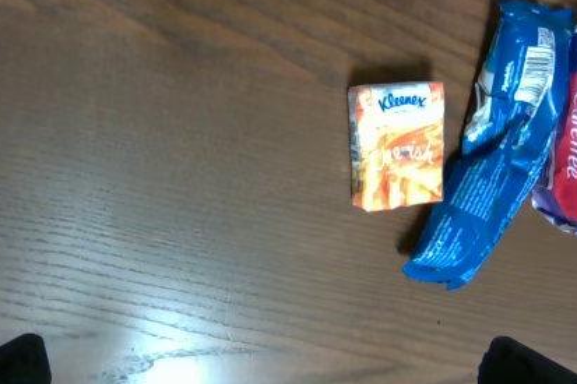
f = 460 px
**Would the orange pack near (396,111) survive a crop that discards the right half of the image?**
no

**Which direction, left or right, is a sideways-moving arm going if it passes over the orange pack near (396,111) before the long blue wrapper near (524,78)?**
right

